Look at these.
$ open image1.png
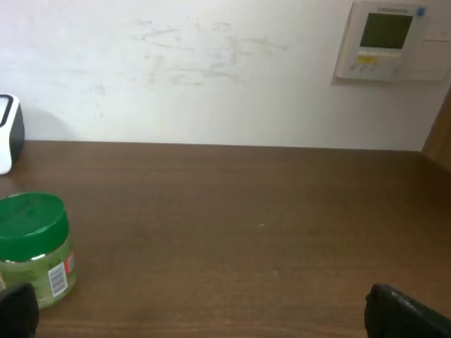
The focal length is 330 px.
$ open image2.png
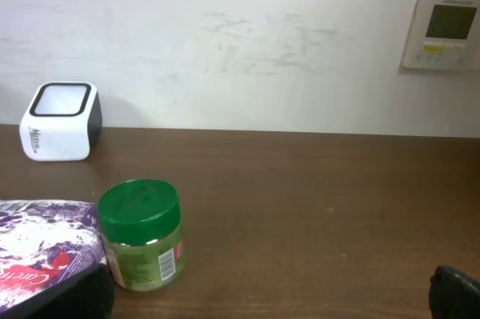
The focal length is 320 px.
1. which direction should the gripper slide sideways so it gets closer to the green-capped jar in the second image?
left
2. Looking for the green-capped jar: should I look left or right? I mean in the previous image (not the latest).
left
